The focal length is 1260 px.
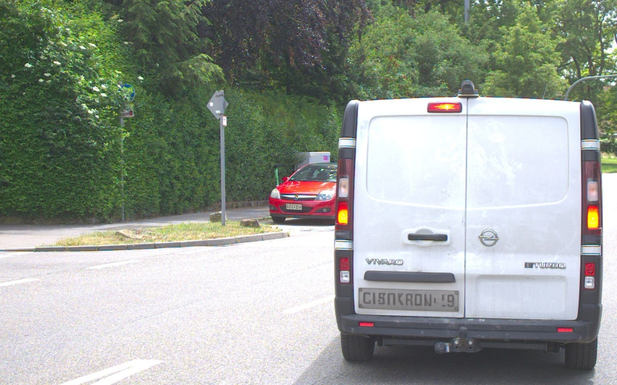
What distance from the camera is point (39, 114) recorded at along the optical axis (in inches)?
1035

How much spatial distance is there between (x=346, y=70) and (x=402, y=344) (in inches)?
1373

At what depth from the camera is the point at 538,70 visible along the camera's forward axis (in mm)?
48803

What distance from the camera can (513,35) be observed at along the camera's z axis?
56.9 meters

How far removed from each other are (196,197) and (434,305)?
22741 millimetres

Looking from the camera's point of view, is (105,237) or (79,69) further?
(79,69)

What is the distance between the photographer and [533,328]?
8283 millimetres

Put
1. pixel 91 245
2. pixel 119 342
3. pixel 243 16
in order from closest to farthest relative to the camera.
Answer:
pixel 119 342 < pixel 91 245 < pixel 243 16

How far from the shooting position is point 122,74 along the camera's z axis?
28.1 metres

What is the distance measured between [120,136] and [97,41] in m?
2.12

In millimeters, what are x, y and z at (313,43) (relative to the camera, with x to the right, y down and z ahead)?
(123, -4062, 34600)

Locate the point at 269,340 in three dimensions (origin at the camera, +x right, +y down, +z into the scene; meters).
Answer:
(-0.32, 1.20, 10.33)

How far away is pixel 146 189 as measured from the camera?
2845 centimetres

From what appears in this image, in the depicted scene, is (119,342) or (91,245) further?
(91,245)

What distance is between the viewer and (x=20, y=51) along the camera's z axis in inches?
1038

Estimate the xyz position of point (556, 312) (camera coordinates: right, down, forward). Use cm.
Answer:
(162, 78, 826)

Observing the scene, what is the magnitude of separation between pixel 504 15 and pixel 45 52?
1392 inches

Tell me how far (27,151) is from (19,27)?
2556 mm

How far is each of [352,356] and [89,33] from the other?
20385mm

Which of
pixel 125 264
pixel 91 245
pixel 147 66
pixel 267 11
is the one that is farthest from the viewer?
pixel 267 11

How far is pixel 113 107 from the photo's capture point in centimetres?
2730

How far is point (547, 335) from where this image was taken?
819cm

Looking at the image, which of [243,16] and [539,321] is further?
[243,16]
